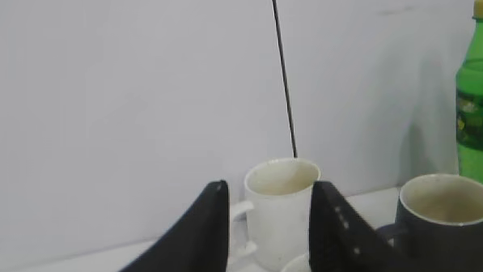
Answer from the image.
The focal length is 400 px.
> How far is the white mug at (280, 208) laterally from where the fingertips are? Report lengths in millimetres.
Probably 16 millimetres right.
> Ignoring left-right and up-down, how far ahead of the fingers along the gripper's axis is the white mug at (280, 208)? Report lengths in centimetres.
Still 22 centimetres.
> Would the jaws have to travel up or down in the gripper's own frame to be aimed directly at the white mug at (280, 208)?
You'd move down.
